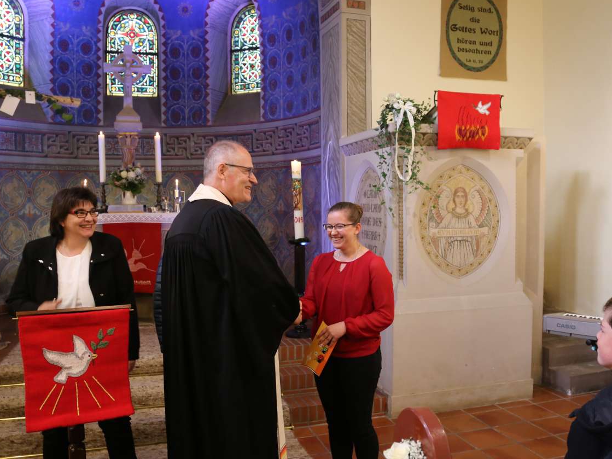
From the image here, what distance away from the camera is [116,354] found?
2.65m

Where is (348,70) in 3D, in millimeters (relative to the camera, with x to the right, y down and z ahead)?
(440, -1646, 5917)

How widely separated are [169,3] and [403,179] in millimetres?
6292

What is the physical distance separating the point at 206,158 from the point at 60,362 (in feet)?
3.60

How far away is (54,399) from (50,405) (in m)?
0.03

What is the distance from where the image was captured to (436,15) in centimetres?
611

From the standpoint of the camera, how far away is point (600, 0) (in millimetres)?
5653

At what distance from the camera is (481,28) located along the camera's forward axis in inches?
246

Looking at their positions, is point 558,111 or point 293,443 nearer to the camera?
point 293,443

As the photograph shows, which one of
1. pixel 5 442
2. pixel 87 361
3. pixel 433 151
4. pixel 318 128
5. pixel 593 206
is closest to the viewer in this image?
pixel 87 361

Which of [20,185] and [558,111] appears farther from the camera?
[20,185]

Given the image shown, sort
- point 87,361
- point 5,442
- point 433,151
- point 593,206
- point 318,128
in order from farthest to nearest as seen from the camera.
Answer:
point 318,128 > point 593,206 > point 433,151 > point 5,442 > point 87,361

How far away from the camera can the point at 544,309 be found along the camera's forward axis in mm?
6298

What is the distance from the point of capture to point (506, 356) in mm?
4920

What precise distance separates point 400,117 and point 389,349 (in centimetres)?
186

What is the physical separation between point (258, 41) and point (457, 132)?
17.2 ft

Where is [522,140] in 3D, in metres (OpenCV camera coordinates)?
(1.92, -0.79, 4.99)

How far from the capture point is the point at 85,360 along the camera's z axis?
102 inches

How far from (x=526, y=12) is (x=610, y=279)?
10.4 feet

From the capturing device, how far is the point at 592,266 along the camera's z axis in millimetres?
5777

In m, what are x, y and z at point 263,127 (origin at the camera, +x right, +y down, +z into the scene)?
(-0.63, -1.54, 8.69)

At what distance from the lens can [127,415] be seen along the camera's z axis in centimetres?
280
